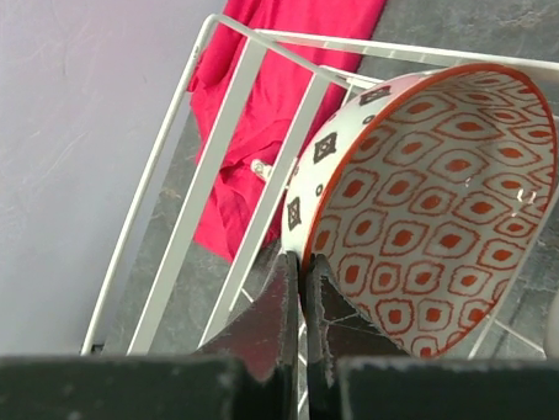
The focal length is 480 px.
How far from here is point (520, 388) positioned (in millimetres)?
32

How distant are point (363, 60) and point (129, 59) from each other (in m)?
0.400

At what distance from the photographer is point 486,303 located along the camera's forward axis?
0.192 meters

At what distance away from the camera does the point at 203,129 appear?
57.2 centimetres

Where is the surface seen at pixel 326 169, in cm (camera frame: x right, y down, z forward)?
(1.3, -1.1, 13.2)

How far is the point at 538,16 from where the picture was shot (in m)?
0.258

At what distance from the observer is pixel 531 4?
263mm

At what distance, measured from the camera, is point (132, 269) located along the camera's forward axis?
2.247 feet

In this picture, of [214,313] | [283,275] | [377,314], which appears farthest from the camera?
[214,313]

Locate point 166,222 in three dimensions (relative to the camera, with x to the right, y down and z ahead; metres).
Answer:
(-0.142, 0.016, 0.621)

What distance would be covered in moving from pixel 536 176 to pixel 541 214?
0.017m

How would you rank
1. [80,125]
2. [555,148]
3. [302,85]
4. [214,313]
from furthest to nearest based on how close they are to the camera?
[80,125]
[302,85]
[214,313]
[555,148]

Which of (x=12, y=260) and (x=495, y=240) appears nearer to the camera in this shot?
(x=495, y=240)

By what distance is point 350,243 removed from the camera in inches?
7.17

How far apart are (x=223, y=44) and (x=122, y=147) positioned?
25.0cm

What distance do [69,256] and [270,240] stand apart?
436 mm

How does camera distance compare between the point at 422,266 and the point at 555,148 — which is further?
the point at 422,266

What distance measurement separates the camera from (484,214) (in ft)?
0.623

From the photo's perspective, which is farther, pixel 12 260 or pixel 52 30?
pixel 12 260

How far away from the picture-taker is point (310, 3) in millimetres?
438

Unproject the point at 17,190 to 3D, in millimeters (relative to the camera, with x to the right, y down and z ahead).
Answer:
(-348, -26, 661)

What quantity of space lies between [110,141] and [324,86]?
0.447m

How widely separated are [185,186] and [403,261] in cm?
44.0
